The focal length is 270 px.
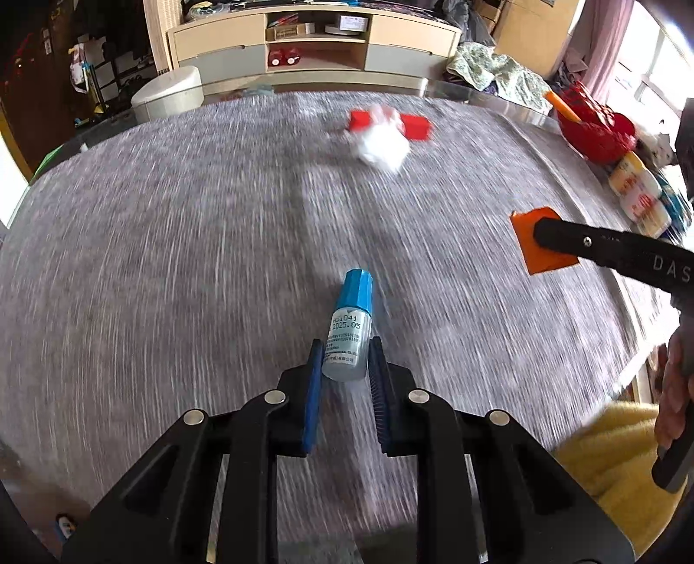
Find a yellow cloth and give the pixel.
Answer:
(607,456)

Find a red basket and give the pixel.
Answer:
(593,130)

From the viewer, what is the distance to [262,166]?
193mm

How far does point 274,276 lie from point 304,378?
7.8 cm

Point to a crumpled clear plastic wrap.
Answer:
(382, 142)

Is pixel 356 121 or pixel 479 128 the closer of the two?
pixel 356 121

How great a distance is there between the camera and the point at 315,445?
108 mm

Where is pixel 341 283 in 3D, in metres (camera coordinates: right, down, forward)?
(-0.004, 0.002, 0.150)

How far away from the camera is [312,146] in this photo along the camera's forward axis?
0.209 m

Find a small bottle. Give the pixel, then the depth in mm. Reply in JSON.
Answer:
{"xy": [350, 333], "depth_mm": 113}

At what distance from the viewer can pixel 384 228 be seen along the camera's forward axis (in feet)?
0.567

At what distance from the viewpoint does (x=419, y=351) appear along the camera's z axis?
0.444 feet

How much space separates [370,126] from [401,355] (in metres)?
0.165

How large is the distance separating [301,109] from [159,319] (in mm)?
242

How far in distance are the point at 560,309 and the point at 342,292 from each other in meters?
0.170

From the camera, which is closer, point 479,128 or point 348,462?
point 348,462

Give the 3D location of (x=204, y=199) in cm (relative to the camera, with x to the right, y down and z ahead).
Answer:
(-10.7, -5.9, 17.2)

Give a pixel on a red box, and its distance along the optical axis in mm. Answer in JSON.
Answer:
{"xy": [417, 126], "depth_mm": 220}

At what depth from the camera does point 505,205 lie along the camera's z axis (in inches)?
8.07

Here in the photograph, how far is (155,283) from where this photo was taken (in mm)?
137

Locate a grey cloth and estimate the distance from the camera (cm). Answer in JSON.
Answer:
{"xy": [174, 260], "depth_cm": 14.6}

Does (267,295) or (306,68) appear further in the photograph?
(306,68)

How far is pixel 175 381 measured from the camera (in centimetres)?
11.3
